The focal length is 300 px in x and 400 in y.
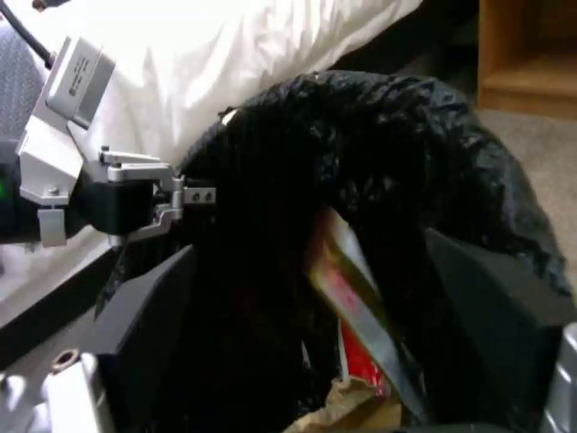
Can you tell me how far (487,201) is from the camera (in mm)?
144

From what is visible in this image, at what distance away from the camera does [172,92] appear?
0.51 metres

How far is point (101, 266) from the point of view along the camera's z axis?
1.808 feet

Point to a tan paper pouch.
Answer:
[343, 409]

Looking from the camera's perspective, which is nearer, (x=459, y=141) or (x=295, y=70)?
(x=459, y=141)

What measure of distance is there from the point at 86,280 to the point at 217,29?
0.42m

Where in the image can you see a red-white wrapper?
(361, 361)

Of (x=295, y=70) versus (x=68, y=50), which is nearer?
(x=68, y=50)

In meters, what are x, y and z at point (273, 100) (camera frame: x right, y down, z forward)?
(-0.012, -0.066, 0.229)

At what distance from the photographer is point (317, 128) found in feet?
0.74

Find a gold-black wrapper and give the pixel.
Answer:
[345,282]

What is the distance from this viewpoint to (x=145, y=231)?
20.3cm

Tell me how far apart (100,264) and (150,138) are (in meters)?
0.21

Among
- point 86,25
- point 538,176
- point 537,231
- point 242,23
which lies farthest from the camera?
point 538,176

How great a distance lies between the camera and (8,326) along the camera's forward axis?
1.659ft

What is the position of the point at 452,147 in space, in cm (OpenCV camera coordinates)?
(8.9, -2.7, 15.9)

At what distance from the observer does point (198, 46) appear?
0.52 m

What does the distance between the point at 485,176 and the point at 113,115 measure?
50.9 cm

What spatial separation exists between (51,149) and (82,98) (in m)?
0.03

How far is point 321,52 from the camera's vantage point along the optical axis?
0.64 meters
